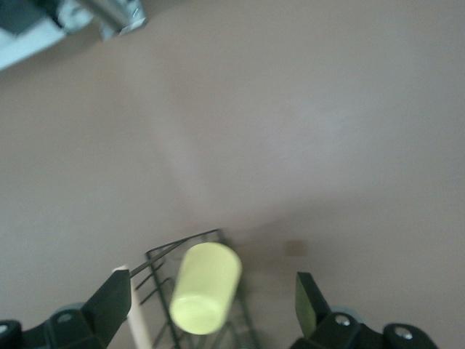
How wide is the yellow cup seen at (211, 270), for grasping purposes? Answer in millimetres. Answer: Around 62 millimetres, I'd say.
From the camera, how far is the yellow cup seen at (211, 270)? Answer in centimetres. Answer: I'd estimate 29.7 centimetres.
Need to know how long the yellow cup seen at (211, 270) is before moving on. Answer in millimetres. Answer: Looks like 99 millimetres.
